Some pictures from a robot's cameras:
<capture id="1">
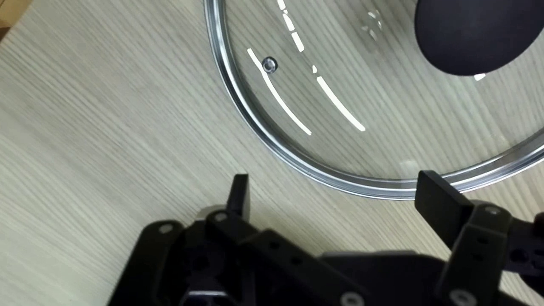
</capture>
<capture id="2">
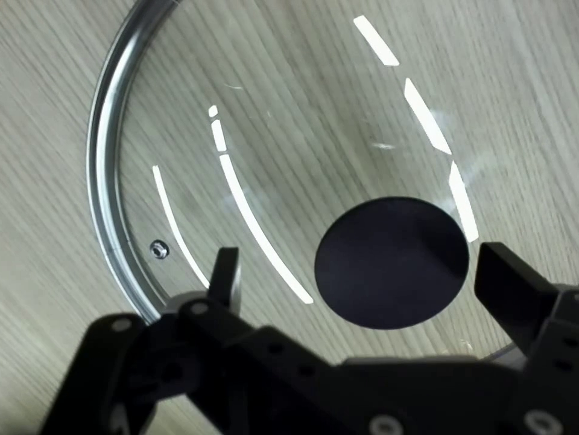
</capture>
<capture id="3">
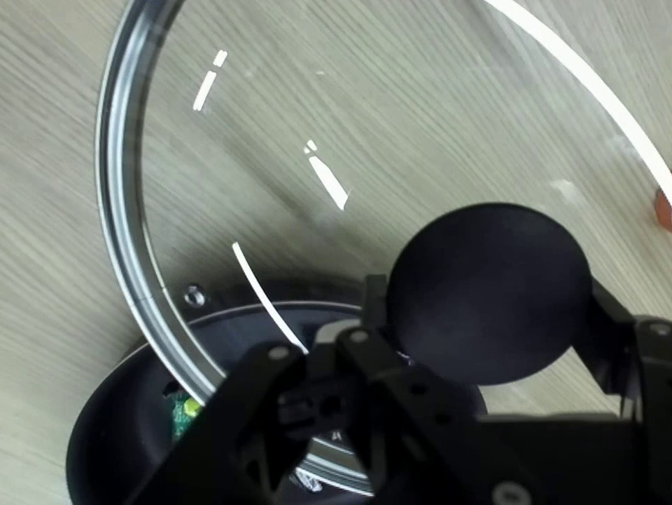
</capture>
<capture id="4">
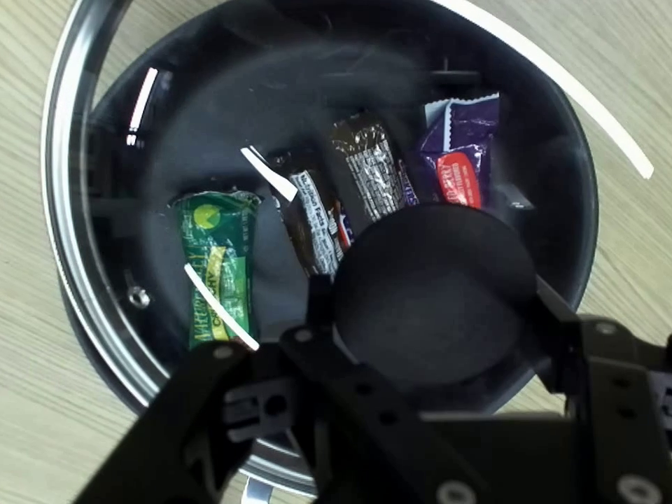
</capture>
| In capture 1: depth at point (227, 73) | 21.7 centimeters. |
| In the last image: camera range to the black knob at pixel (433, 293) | 14.6 centimeters. |
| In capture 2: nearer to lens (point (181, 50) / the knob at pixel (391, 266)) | The knob at pixel (391, 266). |
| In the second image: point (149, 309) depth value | 25.6 centimeters. |
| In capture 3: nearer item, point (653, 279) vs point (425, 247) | Point (425, 247). |
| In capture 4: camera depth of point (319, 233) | 29.1 centimeters. |
